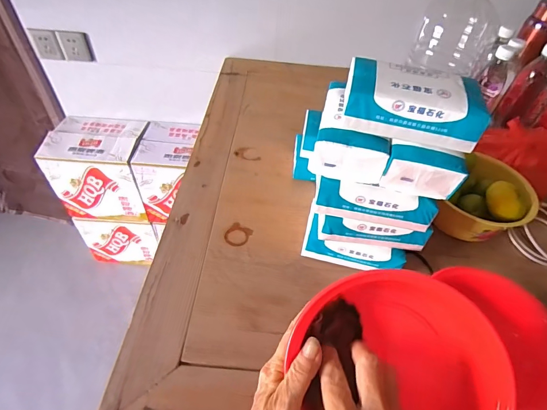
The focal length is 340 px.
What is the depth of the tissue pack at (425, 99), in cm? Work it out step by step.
Edges: (344, 91), (490, 119)
Real size ≈ 18.2 cm
Size in the image = √((490 − 344)² + (119 − 91)²) = 149 px
Depth = focal length × real size ÷ size in the image = 340 × 18.2 ÷ 149 = 41.5 cm
